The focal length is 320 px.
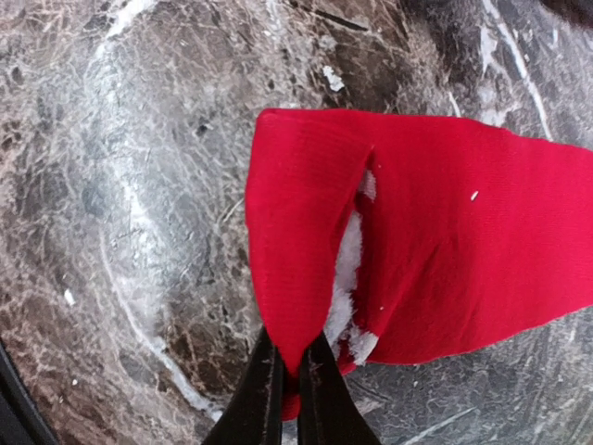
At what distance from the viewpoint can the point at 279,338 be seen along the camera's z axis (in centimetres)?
6.8

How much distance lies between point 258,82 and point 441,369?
120 mm

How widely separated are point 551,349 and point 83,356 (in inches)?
8.26

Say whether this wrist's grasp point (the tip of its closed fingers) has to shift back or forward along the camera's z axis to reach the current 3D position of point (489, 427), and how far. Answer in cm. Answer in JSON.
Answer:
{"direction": "forward", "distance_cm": 3.7}

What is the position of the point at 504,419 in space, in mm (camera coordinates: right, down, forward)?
(115, 104, 119)

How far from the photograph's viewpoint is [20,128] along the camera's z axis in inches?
2.87

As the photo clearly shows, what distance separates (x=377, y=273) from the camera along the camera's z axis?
84 millimetres

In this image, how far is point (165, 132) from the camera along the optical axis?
0.081 metres

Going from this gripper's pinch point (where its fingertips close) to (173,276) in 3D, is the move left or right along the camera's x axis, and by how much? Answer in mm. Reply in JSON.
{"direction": "left", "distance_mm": 34}

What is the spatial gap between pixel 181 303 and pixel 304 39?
0.280ft

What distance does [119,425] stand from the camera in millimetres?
90

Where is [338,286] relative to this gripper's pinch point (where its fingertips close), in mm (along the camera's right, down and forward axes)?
(13, -13, 2)

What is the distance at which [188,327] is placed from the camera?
0.292ft

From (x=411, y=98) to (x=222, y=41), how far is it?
0.059 meters

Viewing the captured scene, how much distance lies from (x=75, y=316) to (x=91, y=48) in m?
0.084

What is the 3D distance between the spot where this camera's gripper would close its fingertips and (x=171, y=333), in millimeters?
37

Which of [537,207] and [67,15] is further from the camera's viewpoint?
[537,207]

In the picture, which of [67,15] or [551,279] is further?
[551,279]

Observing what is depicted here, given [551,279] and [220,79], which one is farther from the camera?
[551,279]

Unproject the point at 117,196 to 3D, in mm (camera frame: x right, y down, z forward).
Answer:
(-48, -8, 81)

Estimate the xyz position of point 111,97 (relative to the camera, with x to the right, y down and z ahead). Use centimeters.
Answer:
(-5.0, -3.6, 7.7)

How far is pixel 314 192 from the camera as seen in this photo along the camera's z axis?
0.074 metres

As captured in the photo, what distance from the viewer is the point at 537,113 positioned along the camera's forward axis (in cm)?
9.7

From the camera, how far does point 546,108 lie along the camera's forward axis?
97 millimetres

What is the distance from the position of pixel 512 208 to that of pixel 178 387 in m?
0.129
